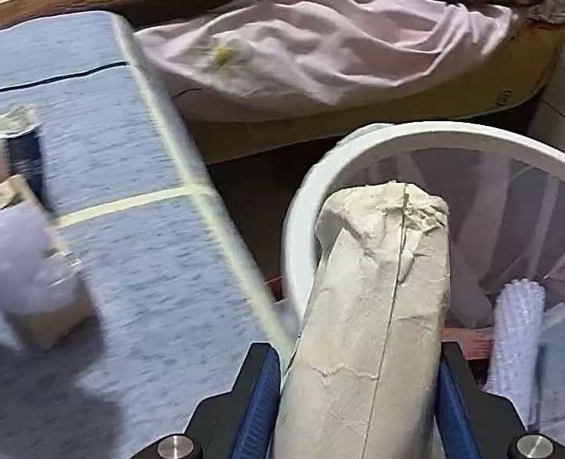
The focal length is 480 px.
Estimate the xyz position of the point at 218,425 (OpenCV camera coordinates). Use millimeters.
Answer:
(-13, 37, 87)

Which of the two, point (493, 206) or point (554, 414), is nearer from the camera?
point (554, 414)

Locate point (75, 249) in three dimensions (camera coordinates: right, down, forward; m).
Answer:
(-0.099, 0.009, 0.213)

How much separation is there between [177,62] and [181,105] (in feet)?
0.173

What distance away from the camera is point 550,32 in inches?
30.06

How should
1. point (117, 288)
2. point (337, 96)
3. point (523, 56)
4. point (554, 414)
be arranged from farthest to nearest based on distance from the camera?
point (523, 56), point (337, 96), point (554, 414), point (117, 288)

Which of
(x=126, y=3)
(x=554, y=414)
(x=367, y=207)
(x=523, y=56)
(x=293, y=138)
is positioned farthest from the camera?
(x=523, y=56)

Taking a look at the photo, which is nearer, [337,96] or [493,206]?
[493,206]

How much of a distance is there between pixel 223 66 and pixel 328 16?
16.8 centimetres

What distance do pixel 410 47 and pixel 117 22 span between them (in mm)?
417

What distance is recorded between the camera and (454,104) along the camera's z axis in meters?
0.792

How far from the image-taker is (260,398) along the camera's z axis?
3.84 inches

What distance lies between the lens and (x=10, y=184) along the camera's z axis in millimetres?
195

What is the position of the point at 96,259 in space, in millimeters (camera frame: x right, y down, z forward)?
(-86, 13, 211)

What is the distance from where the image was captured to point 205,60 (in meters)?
0.546

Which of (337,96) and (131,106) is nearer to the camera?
(131,106)

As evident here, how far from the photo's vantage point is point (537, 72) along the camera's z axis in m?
0.820

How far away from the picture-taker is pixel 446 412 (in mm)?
94

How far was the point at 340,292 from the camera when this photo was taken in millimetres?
109

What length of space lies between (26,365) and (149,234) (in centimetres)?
8.5

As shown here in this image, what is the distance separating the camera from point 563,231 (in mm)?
305

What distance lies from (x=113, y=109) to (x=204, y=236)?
5.08 inches
